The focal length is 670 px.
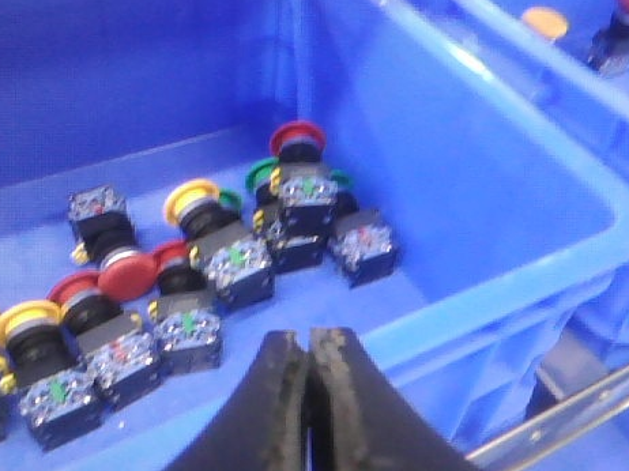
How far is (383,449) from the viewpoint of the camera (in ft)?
0.244

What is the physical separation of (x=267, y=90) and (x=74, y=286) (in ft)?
0.708

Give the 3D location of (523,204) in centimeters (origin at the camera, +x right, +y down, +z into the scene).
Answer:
(10.2, -1.5, 32.9)

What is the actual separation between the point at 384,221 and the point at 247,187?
0.325ft

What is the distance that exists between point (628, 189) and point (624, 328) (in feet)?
0.448

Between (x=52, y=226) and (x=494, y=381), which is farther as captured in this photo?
(x=52, y=226)

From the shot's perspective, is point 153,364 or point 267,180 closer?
point 153,364

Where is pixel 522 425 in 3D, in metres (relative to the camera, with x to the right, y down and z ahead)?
(0.100, 0.092, 0.329)

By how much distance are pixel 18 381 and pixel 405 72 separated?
10.44 inches

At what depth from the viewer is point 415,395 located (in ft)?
0.902

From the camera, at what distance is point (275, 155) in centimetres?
45.9

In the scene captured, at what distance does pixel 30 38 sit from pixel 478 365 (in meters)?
0.312

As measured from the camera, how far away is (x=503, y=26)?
0.379m

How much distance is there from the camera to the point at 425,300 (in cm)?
43.9

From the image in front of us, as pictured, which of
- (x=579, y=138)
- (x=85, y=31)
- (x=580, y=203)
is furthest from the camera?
(x=85, y=31)

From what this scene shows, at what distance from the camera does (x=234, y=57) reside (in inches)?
18.99

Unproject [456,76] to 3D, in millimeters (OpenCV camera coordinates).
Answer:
(73, -81, 345)

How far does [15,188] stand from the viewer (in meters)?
0.462

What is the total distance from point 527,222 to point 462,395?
0.304 ft

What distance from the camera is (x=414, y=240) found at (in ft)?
1.403

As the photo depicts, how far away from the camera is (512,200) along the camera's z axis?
33.5 cm

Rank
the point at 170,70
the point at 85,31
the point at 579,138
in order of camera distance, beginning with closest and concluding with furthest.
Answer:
1. the point at 579,138
2. the point at 85,31
3. the point at 170,70

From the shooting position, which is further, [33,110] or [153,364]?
[33,110]
